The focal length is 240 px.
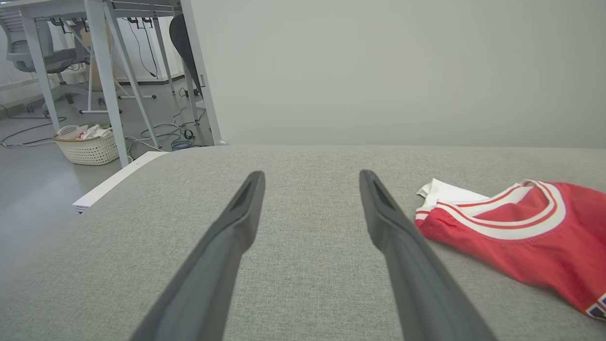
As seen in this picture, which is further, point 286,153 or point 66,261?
point 286,153

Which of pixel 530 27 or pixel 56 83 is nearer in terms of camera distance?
pixel 530 27

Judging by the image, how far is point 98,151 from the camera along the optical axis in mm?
1132

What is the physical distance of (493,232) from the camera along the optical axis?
23.7cm

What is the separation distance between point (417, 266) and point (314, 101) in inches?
25.15

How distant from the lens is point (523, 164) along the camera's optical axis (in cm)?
38.6

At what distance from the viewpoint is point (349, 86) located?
24.61 inches

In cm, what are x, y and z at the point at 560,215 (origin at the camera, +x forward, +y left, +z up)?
(23.4, -26.5, -4.6)

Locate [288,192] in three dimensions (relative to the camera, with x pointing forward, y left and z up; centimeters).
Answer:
(33.7, 2.0, -3.1)

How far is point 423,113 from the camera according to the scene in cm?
63.0

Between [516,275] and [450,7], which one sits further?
[450,7]

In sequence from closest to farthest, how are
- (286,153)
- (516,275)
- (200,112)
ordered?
(516,275) < (286,153) < (200,112)

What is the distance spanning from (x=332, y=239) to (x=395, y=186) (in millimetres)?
135

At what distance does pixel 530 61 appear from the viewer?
1.711 ft

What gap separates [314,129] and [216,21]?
0.384m

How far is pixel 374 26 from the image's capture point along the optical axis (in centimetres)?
53.9

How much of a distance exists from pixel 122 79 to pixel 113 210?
2645 mm

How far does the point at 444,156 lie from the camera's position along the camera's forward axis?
1.366 ft

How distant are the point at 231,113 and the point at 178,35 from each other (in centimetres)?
75.7

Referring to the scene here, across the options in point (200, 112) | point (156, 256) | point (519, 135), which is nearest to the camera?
point (156, 256)

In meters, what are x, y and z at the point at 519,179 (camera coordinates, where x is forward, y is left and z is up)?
(0.345, -0.322, -0.014)

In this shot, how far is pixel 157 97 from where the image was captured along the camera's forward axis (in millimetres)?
2268

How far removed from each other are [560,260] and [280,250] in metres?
0.261
